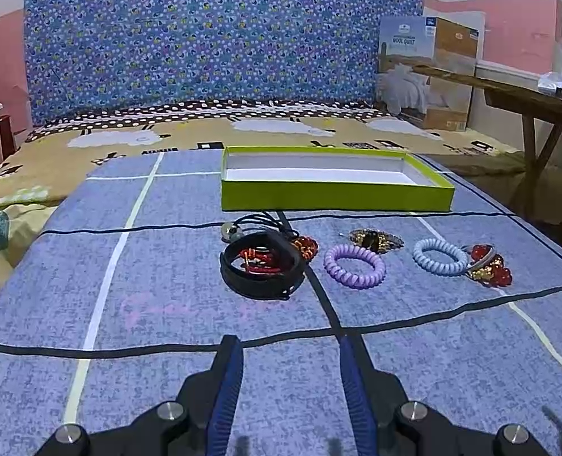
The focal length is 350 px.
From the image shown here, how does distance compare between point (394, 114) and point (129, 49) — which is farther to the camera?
point (394, 114)

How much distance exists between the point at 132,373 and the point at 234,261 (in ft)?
0.424

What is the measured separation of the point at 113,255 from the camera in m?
0.276

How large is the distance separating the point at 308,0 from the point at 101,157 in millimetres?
1215

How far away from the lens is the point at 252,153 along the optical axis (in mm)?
494

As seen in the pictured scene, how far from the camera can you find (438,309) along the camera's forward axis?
23.1 cm

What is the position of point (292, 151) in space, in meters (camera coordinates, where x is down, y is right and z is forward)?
(-0.112, 0.017, 0.502)

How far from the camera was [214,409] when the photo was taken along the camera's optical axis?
77 mm

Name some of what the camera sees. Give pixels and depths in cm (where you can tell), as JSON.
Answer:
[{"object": "red bead bracelet", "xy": [490, 268]}, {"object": "pale blue coil ring", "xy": [439, 256]}, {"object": "purple coil ring", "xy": [354, 265]}, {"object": "black band", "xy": [260, 268]}, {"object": "bedspread", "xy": [158, 318], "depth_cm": 21.2}, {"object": "empty lime-green tray", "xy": [335, 198], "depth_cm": 37.6}]

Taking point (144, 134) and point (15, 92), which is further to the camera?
point (15, 92)

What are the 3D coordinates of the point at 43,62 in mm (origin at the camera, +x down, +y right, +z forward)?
(-756, -1044, 1152)

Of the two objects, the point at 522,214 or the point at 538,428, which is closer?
the point at 538,428

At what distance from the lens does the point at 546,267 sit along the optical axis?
294mm

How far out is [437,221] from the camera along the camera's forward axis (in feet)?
1.222

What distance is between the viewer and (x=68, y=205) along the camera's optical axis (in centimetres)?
36.6

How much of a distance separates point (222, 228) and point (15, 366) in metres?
0.208

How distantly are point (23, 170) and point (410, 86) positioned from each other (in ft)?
4.904

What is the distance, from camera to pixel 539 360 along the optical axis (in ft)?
0.588
